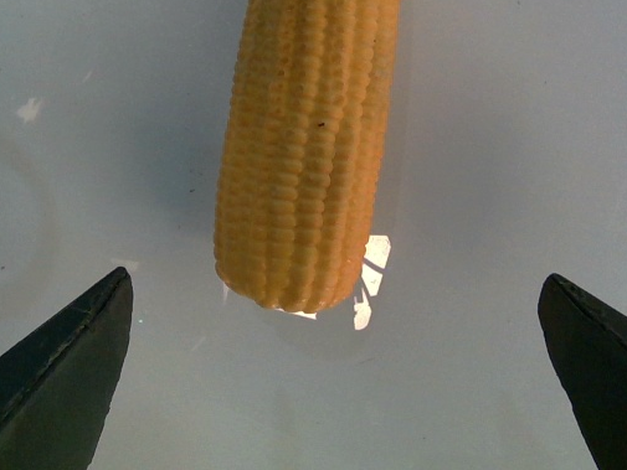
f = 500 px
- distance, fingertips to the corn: 63 mm
